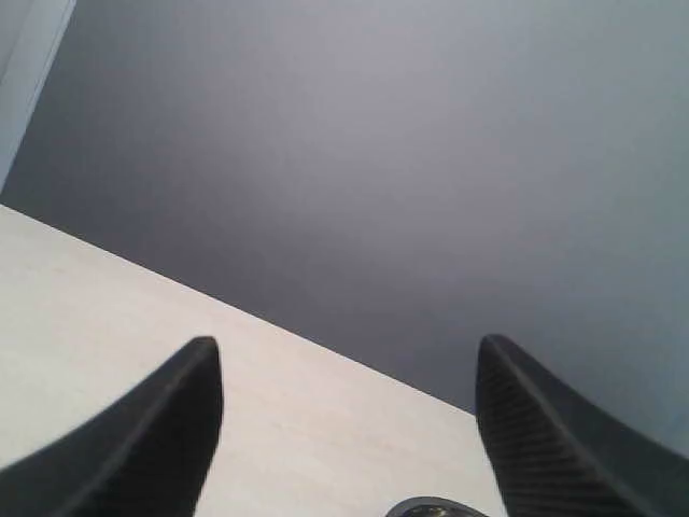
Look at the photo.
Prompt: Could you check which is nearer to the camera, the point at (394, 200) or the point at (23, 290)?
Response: The point at (23, 290) is nearer.

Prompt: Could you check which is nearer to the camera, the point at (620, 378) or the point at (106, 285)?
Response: The point at (106, 285) is nearer.

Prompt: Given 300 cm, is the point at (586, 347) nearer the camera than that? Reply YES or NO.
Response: YES

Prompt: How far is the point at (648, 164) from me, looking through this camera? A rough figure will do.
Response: Roughly 100 cm from the viewpoint.

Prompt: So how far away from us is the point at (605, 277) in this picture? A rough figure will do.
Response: I'd estimate 106 cm.

